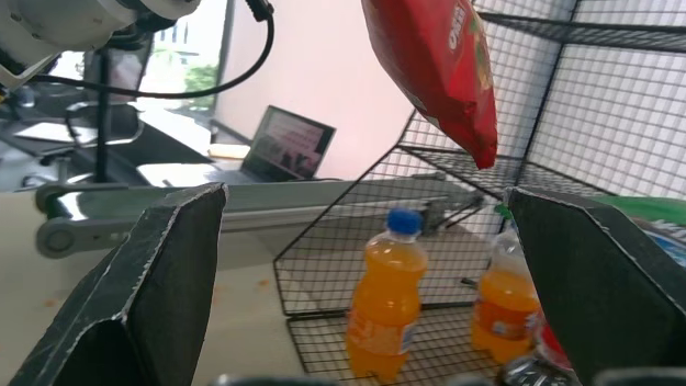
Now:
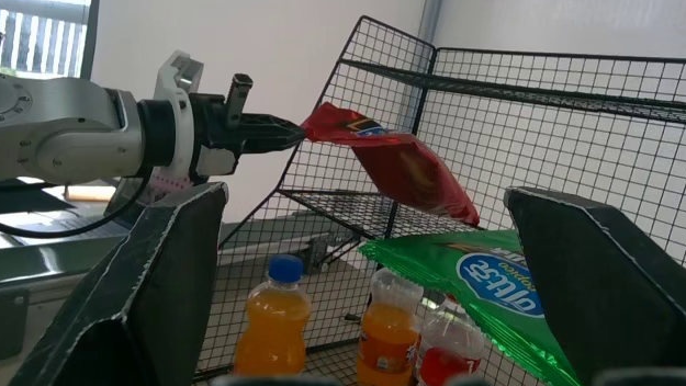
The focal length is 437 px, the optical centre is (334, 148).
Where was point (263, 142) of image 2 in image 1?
moved
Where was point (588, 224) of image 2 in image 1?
on the gripper
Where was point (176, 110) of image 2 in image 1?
moved
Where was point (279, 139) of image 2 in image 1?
moved
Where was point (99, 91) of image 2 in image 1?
moved
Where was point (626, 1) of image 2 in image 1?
out of view
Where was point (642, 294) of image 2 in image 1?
on the gripper
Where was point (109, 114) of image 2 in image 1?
moved
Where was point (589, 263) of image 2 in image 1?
on the gripper
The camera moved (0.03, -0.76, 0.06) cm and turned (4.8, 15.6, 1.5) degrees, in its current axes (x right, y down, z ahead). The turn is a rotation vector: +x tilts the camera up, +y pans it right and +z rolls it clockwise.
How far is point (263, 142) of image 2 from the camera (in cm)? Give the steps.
Same point in image 1: it moved, so can't triangulate
Depth by eye ≈ 32.5 cm
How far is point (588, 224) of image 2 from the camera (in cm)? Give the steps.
Same point in image 1: it moves with the camera, so can't triangulate
Depth by eye ≈ 7.4 cm
